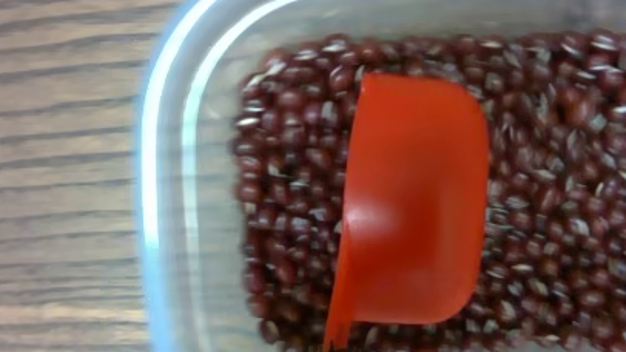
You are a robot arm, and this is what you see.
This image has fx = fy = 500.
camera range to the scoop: 0.103 m.
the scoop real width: 0.031 m.
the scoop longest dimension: 0.055 m.
